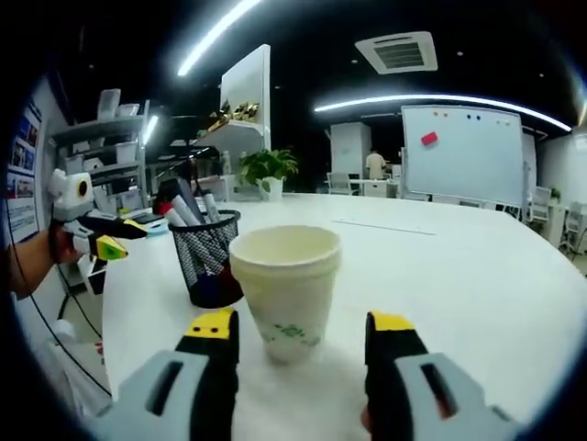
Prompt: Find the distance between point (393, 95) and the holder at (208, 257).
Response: 439.8 centimeters

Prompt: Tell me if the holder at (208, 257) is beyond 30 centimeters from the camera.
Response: No

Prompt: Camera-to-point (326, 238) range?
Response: 12.9 centimeters

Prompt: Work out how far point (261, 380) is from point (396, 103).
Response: 559.5 centimeters

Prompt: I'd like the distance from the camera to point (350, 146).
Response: 568.0 centimeters

